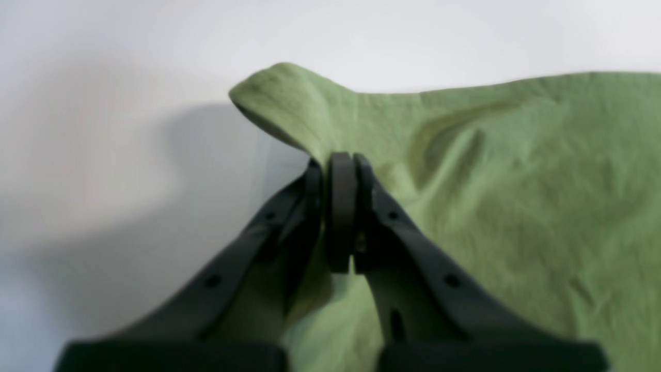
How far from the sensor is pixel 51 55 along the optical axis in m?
0.18

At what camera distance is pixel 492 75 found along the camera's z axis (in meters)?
0.19

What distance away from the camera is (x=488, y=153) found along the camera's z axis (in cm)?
17.2

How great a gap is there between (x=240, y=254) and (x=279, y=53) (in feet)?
0.51

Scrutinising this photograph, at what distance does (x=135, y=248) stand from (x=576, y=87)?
0.30m

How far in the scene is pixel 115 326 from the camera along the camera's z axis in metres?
0.15

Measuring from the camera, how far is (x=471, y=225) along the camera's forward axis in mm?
166

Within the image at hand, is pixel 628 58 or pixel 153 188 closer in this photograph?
pixel 153 188

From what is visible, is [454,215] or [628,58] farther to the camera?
[628,58]

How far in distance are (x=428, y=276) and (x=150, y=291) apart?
162 mm

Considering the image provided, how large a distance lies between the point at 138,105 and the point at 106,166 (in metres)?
0.04

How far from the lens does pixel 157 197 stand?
16.6 centimetres

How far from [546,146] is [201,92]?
0.734 ft

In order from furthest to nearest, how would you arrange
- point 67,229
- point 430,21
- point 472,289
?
point 430,21, point 67,229, point 472,289

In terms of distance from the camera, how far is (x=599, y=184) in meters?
0.18

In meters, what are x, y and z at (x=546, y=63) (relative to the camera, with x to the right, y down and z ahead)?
(0.145, -0.087, 0.191)

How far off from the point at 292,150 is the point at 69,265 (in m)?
0.14

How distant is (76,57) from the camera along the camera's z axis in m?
0.18

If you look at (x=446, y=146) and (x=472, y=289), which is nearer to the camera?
(x=472, y=289)

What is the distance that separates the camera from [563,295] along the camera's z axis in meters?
0.16

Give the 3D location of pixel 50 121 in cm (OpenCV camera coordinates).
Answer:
(-17.7, -4.2, 17.1)

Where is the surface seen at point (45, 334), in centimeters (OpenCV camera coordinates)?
(-16.1, 8.1, 15.2)

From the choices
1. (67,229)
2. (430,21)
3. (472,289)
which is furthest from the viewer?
(430,21)
